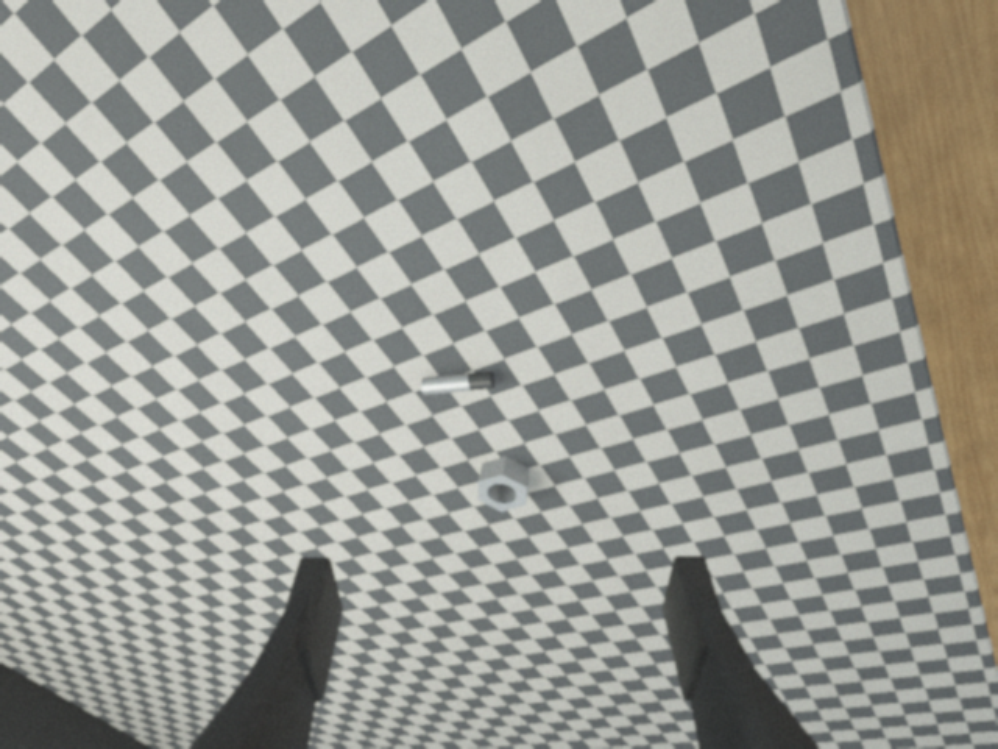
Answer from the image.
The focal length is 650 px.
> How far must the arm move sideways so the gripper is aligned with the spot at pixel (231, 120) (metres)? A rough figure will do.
Probably 0.13 m left.
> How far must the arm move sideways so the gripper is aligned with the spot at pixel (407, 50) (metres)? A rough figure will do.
Probably 0.04 m left.
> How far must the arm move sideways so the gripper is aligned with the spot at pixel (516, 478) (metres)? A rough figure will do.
Probably 0.01 m right.
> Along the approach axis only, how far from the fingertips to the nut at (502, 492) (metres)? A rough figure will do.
Roughly 0.23 m.
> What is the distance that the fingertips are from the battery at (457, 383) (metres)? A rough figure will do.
About 0.26 m from the battery at (457, 383).
